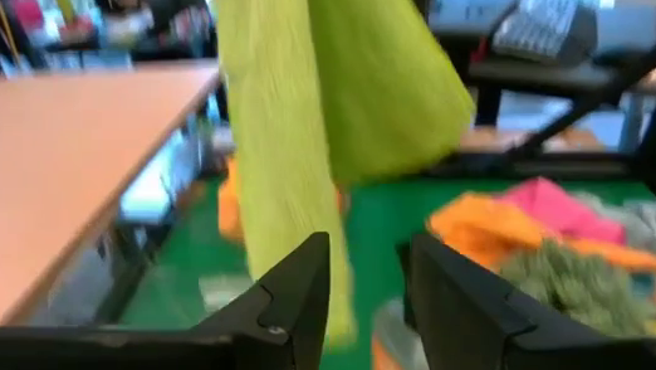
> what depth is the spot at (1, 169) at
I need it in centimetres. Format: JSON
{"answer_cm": 76.7}
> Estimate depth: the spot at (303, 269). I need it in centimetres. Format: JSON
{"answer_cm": 8.1}
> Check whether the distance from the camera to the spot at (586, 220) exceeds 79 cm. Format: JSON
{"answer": false}
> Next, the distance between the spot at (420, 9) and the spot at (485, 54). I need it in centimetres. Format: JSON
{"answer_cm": 40.4}
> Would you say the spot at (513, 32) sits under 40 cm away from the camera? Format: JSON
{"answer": false}
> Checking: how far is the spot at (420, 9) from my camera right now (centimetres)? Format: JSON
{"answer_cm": 57.8}
